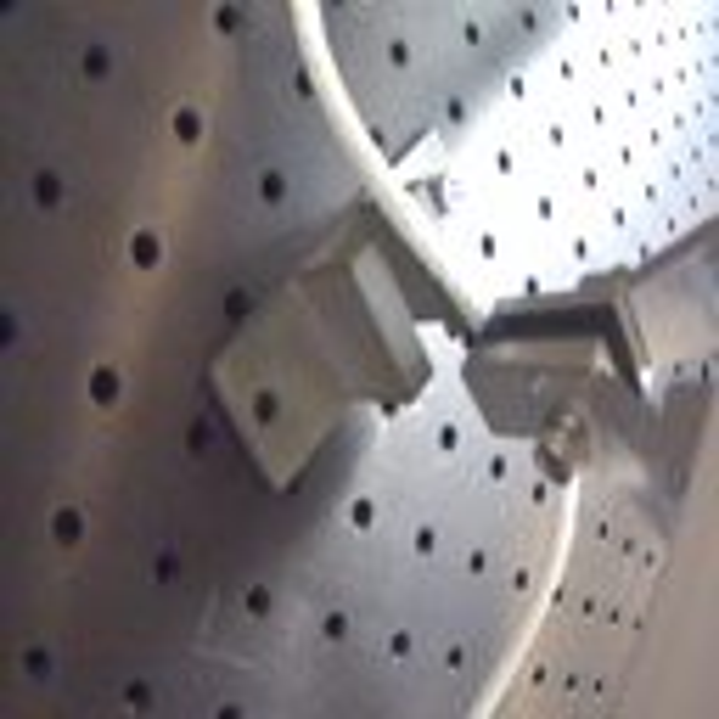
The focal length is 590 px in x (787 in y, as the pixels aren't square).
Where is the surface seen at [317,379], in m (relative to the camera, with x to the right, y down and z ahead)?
(-0.012, 0.003, 0.148)

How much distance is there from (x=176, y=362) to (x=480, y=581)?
114mm

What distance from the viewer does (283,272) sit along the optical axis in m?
0.146

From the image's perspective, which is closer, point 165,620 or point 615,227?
point 165,620

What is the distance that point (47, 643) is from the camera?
4.38 inches

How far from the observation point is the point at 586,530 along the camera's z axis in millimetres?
226

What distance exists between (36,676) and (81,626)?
15 mm

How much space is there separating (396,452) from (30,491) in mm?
98

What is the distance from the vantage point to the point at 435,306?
0.144 metres

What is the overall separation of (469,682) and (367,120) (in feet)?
0.456

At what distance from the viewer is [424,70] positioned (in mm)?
174

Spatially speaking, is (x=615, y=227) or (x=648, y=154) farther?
(x=648, y=154)

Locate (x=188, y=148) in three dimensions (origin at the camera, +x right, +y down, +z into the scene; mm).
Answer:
(-41, -38, 131)

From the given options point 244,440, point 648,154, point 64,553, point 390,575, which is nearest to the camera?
point 64,553

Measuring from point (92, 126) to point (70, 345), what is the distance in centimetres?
3.7

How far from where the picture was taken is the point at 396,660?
0.551ft

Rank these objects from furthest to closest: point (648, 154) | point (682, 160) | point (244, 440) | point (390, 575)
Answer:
point (682, 160) → point (648, 154) → point (390, 575) → point (244, 440)

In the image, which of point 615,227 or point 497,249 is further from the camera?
point 615,227

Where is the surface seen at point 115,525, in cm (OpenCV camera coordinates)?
(-5.5, 2.7, 12.1)

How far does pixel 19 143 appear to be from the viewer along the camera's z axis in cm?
10.8

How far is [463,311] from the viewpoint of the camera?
0.134 metres

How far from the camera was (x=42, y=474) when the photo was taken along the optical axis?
0.366ft

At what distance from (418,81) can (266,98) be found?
53 millimetres
